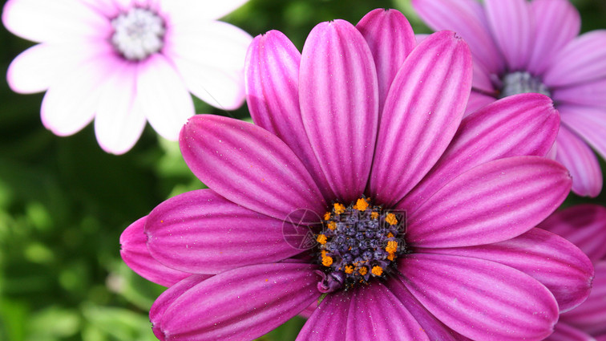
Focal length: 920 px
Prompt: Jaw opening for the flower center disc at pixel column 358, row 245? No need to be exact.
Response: roughly 0.01 meters

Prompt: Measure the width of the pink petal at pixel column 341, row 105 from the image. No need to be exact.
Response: roughly 0.01 meters

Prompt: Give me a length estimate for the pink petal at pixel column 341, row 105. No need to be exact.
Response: roughly 0.02 meters

